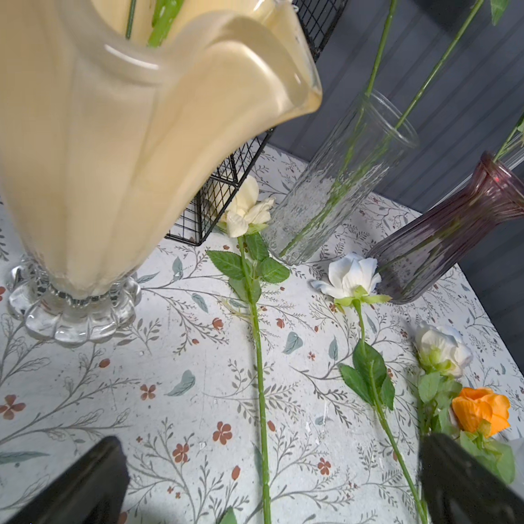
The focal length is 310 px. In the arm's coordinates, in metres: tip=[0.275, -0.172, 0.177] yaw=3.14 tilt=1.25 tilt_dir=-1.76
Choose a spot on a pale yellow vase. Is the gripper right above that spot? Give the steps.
Pale yellow vase: pixel (97, 157)
Where the gripper would land: (146, 513)
Gap right in the image ≈ -0.078 m
Gap up in the image ≈ 0.078 m
Image right, in the arm's axes = (cos(yaw), sin(yaw)) = (cos(3.14), sin(3.14)) = (-1.000, 0.002)
Image up, in the arm's axes = (-sin(yaw), cos(yaw)) = (-0.002, -1.000)
Move = gap right · image right + gap up · image up = -0.078 · (-1.000, 0.002) + 0.078 · (-0.002, -1.000) = (0.078, -0.078) m
Target = tip + move = (0.275, -0.172) + (0.078, -0.078) = (0.353, -0.250) m
Length of the move = √(0.078² + (-0.078)²) = 0.110 m
Lined up (within 0.02 m)? 0.110 ≥ 0.02, so no
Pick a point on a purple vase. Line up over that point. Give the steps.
Purple vase: pixel (446, 233)
Where the gripper would land: (146, 513)
Gap right in the image ≈ 0.296 m
Gap up in the image ≈ 0.294 m
Image right, in the arm's axes = (cos(yaw), sin(yaw)) = (cos(3.14), sin(3.14)) = (-1.000, 0.002)
Image up, in the arm's axes = (-sin(yaw), cos(yaw)) = (-0.002, -1.000)
Move = gap right · image right + gap up · image up = 0.296 · (-1.000, 0.002) + 0.294 · (-0.002, -1.000) = (-0.297, -0.293) m
Target = tip + move = (0.275, -0.172) + (-0.297, -0.293) = (-0.022, -0.465) m
Length of the move = √((-0.297)² + (-0.293)²) = 0.417 m
Already lined up (within 0.02 m)? 0.417 ≥ 0.02, so no
